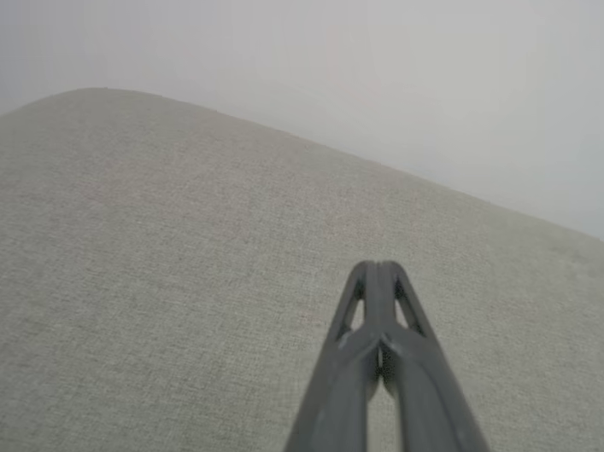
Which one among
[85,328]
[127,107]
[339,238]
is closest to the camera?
[85,328]

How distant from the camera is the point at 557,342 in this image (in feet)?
0.922

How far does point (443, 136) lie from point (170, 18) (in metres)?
0.416

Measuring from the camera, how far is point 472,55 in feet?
1.773

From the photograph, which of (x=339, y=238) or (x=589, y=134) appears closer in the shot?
(x=339, y=238)

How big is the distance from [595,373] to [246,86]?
1.806 ft

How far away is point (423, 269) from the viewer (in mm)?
319

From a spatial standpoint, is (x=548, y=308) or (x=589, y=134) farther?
(x=589, y=134)

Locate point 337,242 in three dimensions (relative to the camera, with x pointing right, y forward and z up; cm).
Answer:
(2.8, 32.8, -1.3)

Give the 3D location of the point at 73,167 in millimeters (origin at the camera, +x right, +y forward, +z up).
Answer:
(-172, 355, 46)

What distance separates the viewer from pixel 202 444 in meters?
0.203

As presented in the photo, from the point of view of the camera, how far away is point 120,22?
1.991 ft

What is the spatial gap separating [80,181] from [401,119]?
429 mm

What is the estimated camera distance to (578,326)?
30.0 cm

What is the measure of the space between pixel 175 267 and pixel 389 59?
1.426ft

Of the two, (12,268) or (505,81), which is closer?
(12,268)

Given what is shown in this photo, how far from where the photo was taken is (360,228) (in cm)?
34.8

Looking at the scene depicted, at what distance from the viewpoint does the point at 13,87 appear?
0.687 m

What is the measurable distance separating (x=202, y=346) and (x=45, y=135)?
27.0cm

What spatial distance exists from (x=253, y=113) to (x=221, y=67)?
0.075m

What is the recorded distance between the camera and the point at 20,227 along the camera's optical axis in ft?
0.949

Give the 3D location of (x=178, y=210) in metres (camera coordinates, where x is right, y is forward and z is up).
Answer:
(-0.088, 0.327, 0.012)

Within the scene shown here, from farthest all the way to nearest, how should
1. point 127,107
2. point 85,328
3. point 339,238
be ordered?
point 127,107, point 339,238, point 85,328
